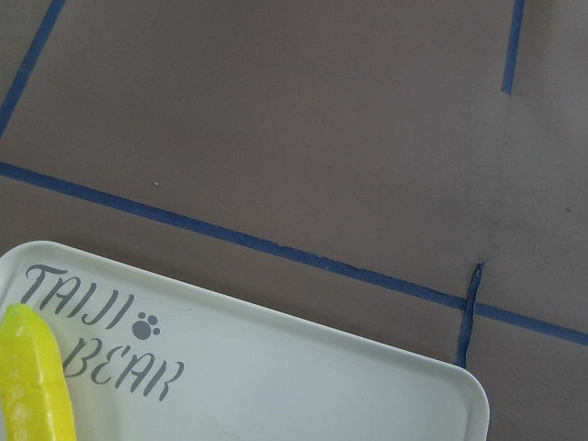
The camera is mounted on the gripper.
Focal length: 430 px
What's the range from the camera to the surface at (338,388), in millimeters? It's about 326 mm away.
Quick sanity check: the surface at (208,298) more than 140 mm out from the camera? yes
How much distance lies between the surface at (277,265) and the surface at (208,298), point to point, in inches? ~2.3 in
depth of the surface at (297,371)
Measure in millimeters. Close to 324 mm.
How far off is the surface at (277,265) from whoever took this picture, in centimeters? 34.0 cm.
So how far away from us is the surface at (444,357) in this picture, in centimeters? Estimated at 34.5 cm.
